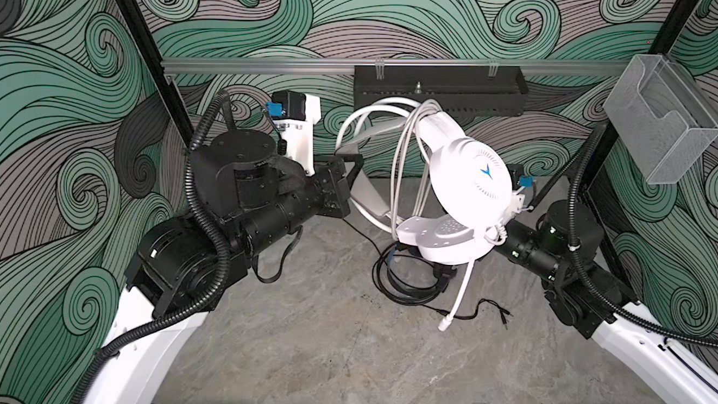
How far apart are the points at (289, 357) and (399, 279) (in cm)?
32.3
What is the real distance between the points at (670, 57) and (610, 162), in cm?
32.8
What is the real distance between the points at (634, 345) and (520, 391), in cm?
43.3
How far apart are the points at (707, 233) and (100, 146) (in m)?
1.269
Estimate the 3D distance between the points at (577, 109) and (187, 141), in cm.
110.9
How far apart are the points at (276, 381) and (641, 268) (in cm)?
95.0
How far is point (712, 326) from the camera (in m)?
0.817
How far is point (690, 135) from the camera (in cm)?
75.8
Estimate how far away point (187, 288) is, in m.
0.340
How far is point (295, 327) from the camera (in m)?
0.934
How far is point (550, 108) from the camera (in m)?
1.102
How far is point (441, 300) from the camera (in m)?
0.972
